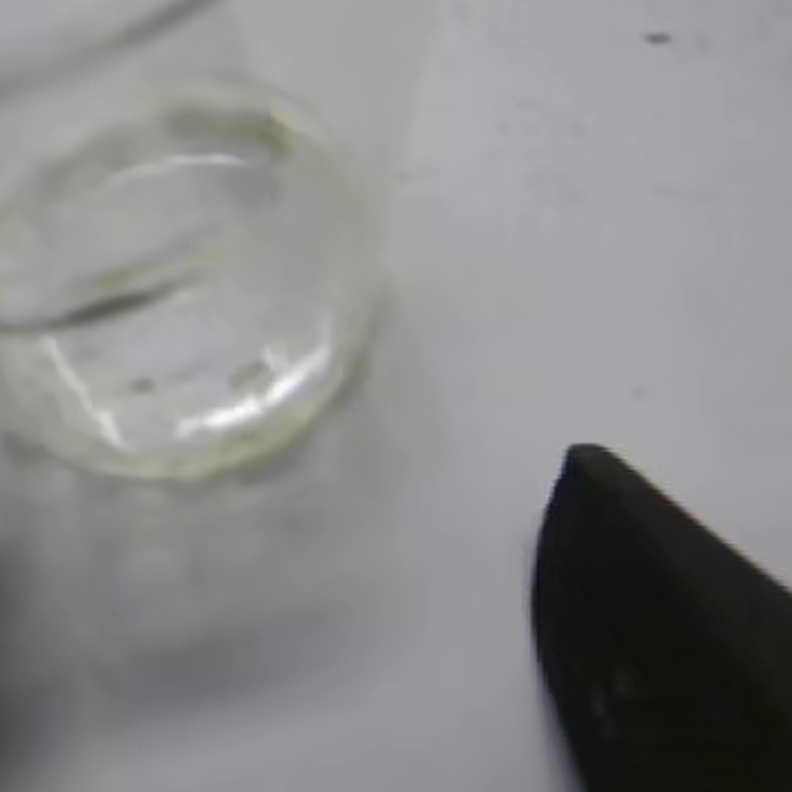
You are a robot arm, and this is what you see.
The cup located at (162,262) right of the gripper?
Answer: No
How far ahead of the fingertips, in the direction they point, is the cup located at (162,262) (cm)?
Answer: 2.9
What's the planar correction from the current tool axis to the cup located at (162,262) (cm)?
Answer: 1.2 to the left, 2.4 up
